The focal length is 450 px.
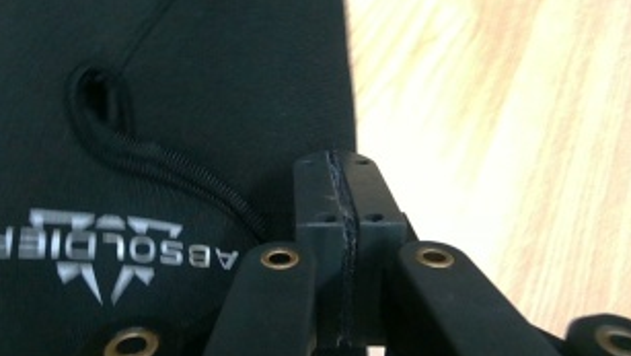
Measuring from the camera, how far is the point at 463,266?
0.245 ft

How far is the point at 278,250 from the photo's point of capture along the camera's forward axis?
0.258ft

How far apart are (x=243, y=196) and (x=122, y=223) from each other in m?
0.028

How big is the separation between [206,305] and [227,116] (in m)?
0.049

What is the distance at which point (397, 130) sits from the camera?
145 millimetres

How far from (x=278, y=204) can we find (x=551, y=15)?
154 mm

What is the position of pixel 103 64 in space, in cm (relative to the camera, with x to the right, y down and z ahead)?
(-5.2, -2.8, 10.9)

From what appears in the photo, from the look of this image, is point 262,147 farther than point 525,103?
No

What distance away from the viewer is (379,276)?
85mm

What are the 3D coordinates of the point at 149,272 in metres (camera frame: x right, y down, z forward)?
(-0.035, 0.020, 0.092)

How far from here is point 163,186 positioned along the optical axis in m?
0.101

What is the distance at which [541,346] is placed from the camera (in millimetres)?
56

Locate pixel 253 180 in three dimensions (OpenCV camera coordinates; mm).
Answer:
(-16, 1, 111)

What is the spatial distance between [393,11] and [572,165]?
0.085 meters

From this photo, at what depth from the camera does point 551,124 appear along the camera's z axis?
16.8 cm

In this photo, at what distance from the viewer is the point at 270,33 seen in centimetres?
13.5

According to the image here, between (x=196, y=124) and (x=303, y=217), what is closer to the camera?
(x=303, y=217)

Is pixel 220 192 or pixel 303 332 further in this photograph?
pixel 220 192

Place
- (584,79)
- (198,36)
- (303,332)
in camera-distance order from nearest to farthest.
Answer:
(303,332)
(198,36)
(584,79)

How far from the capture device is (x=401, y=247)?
0.263ft

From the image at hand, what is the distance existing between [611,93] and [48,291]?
0.680ft

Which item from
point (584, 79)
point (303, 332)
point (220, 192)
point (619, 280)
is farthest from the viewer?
point (584, 79)
